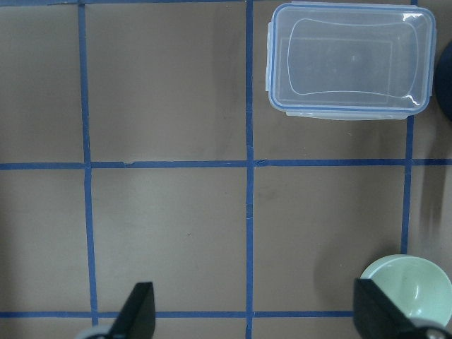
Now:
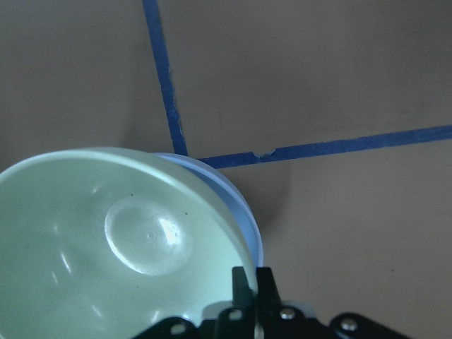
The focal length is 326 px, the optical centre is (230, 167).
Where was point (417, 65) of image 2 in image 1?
[199, 134]
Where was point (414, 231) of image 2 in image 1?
[199, 213]
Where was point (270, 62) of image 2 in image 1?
[136, 122]
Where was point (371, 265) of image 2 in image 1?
[179, 231]
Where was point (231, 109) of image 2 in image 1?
[116, 141]
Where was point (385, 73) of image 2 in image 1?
[186, 135]
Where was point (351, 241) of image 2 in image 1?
[169, 215]
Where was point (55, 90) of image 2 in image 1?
[32, 119]
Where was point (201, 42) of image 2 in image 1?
[107, 109]
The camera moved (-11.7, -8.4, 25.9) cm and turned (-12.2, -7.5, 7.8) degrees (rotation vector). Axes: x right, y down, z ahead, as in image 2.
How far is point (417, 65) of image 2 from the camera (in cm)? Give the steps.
Same point in image 1: (199, 134)
Lens distortion: small
Corrected for the turn = (199, 134) rotated by (12.2, 7.5, -7.8) degrees = (232, 64)
Disparity in x = 232 - 417 = -185 px
Pixels from centre = 232 - 230 = 2 px
Depth = (focal length · move right - pixels from centre · move ahead) / disparity = (326 · (-11.7) - 2 · 25.9) / (-185) = (-3814.2 - 51.8) / (-185) = -3866 / (-185) = 20.9 cm
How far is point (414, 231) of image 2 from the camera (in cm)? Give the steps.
Same point in image 1: (199, 213)
Lens distortion: small
Corrected for the turn = (199, 213) rotated by (12.2, 7.5, -7.8) degrees = (244, 144)
Disparity in x = 244 - 414 = -170 px
Pixels from centre = 244 - 230 = 14 px
Depth = (focal length · move right - pixels from centre · move ahead) / disparity = (326 · (-11.7) - 14 · 25.9) / (-170) = (-3814.2 - 362.6) / (-170) = -4176.8 / (-170) = 24.6 cm
